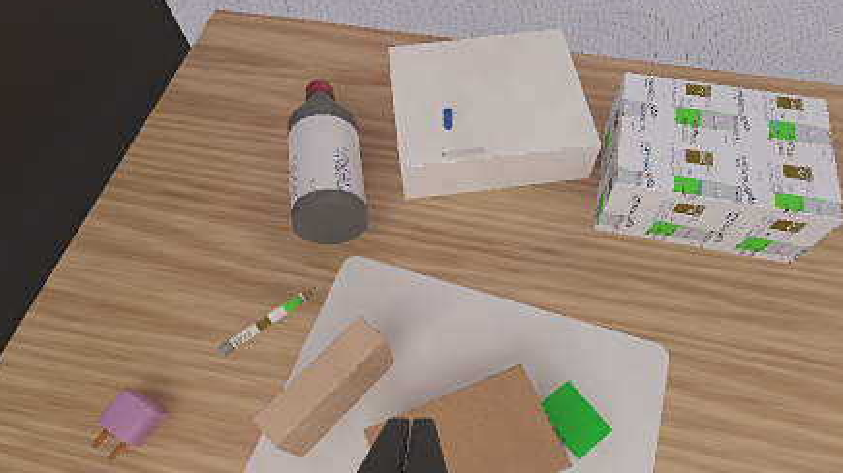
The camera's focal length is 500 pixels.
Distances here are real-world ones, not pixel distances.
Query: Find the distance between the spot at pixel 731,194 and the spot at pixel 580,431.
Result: 0.235 m
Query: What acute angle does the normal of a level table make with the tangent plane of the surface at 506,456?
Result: 90 degrees
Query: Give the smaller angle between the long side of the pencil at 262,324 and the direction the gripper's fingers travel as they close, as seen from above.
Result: 38 degrees
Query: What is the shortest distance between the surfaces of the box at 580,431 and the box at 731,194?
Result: 0.159 m
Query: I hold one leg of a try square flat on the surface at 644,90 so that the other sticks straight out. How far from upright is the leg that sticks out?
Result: 0 degrees
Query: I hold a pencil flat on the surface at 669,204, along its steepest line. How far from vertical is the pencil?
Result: 0 degrees
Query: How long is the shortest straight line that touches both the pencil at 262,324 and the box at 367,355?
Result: 0.074 m
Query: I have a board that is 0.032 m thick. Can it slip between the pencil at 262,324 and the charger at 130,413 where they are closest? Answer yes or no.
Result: Yes
